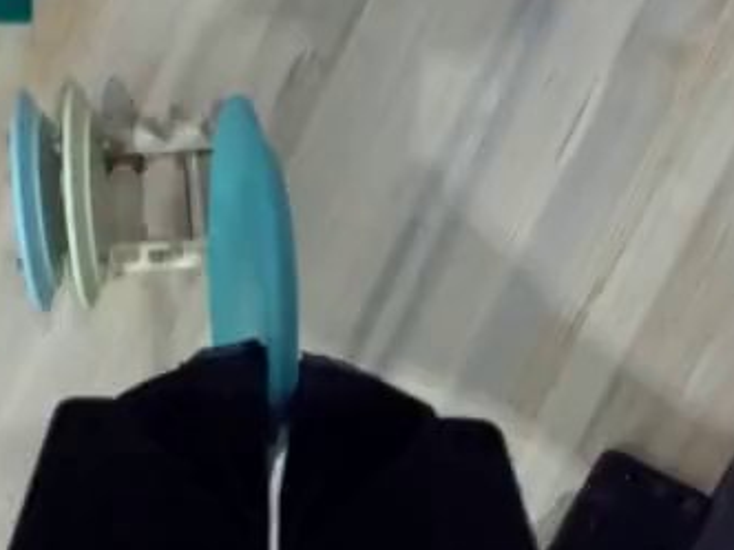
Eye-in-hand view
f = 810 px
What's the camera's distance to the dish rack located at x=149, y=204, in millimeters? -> I'd say 461 mm.
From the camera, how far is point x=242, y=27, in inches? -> The depth is 18.1 in.
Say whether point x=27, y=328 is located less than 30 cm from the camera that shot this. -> Nope
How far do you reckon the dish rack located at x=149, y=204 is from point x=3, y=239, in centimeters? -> They're about 8.9 cm apart.
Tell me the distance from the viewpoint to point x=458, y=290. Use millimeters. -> Roughly 480 mm from the viewpoint.
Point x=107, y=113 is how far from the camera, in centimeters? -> Maybe 45.5 cm.
